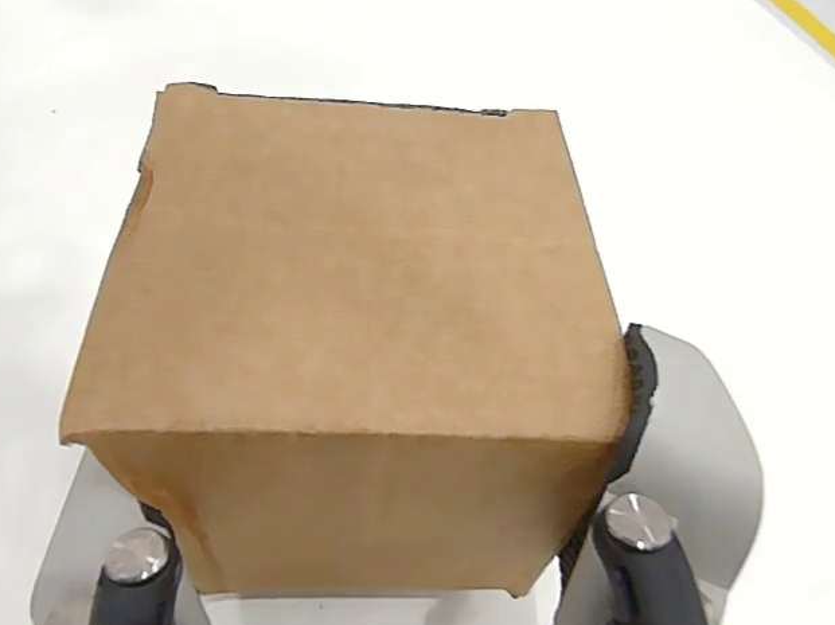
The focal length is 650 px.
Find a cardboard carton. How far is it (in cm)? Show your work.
Position in the image: (343, 304)
Opposite edges: (87, 331), (627, 369)
Span in the image = √((627 − 87)² + (369 − 331)²) = 541 px
Physical span ≈ 8.0 cm
Distance from the camera = focal length × physical span / span in the image = 650 × 8.0 / 541 = 9.6 cm
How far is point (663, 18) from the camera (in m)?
0.333
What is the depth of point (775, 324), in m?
0.237
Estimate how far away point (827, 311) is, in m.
0.245
